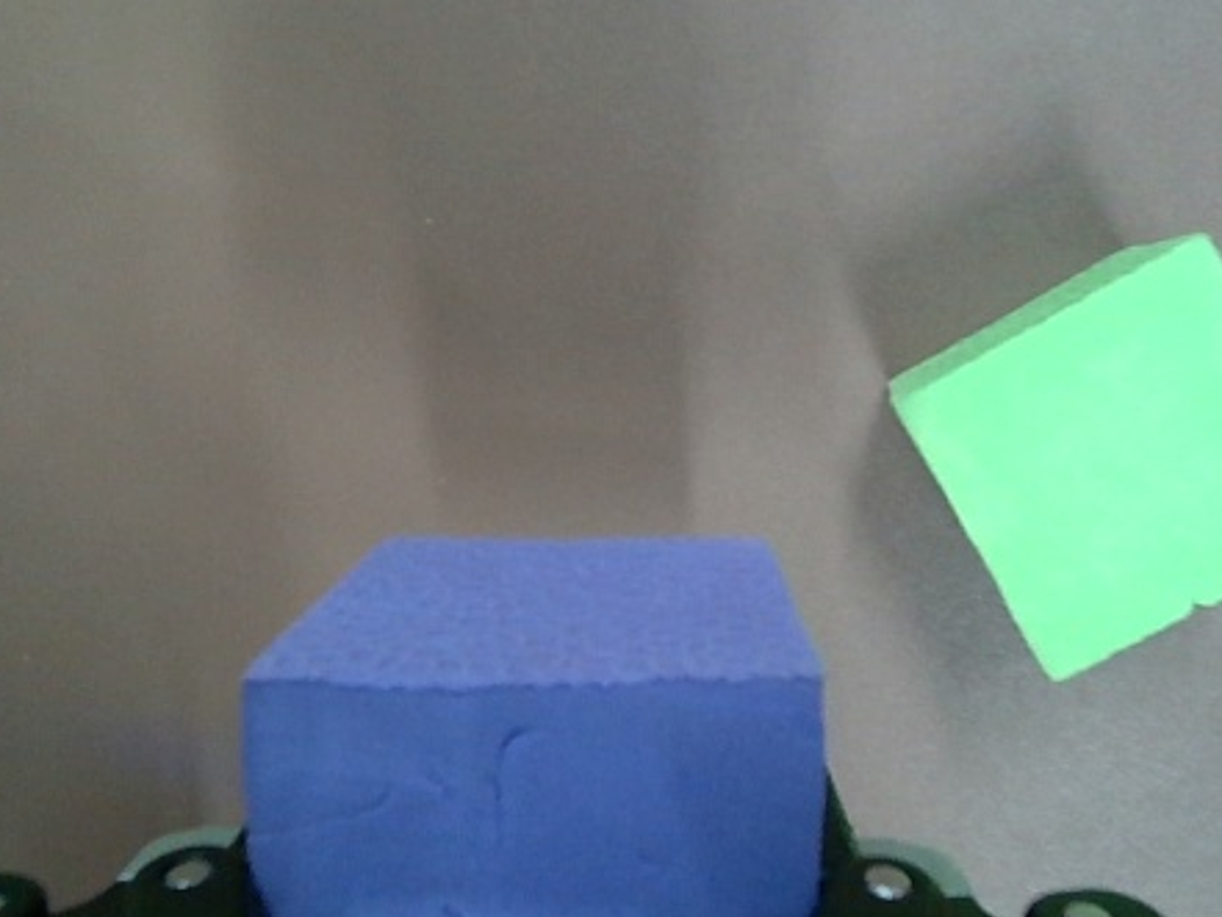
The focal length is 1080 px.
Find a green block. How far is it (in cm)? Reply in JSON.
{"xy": [1115, 441], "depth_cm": 18.9}
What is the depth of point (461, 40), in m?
0.267
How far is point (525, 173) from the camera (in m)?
0.267
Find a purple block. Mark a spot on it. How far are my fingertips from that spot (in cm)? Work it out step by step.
Where the fingertips would meet: at (567, 811), depth ≈ 16.4 cm
Purple block: at (536, 754), depth ≈ 10.7 cm
Ahead = object depth - fingertip depth = 10.7 - 16.4 = -5.7 cm
Right of the fingertips ≈ 0.1 cm
Down from the fingertips ≈ -2.7 cm
Total distance = sqrt(ahead^2 + right^2 + down^2) = sqrt((-5.7)^2 + 0.1^2 + (-2.7)^2) = 6.3 cm
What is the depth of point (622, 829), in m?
0.108
